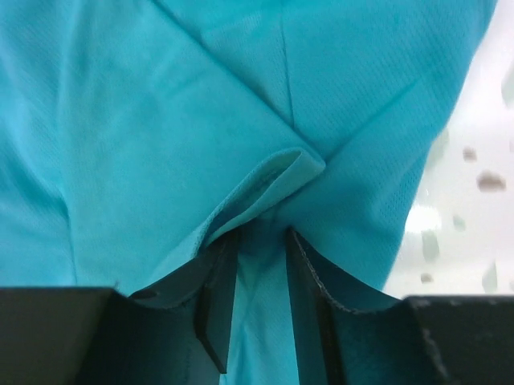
How big is the gap between the gripper tips and the teal cloth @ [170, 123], in inches? Number only. Answer: 2.6
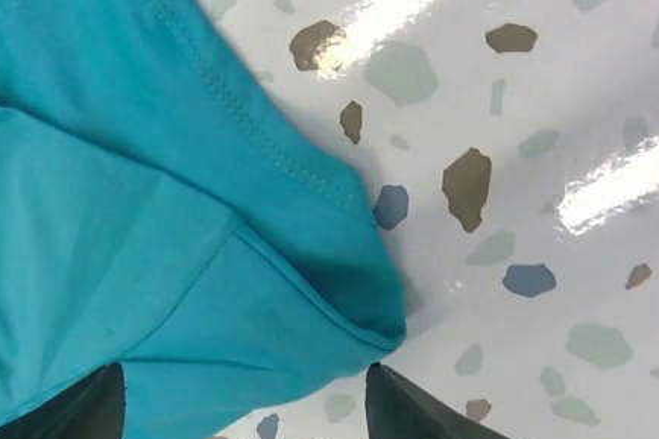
How big is the gap between the gripper tips and the teal cloth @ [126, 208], in inches? Number only. Answer: 4.5
